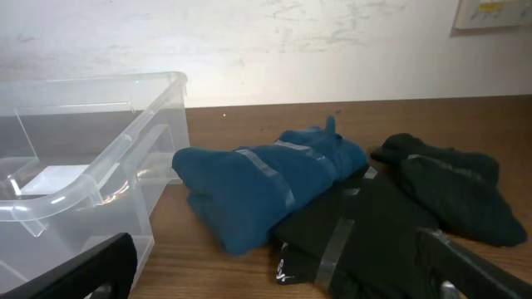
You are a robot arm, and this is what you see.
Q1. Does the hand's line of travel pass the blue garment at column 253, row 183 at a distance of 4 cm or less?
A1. nope

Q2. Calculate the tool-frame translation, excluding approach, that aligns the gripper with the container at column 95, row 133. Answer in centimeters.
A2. Shift 25.8 cm to the left and 7.6 cm down.

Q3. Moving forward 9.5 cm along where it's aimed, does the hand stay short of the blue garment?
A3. yep

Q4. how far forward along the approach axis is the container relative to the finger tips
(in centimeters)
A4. About 30.5 cm along the axis.

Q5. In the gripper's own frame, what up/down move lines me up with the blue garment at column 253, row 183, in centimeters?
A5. Shift 7.0 cm down.

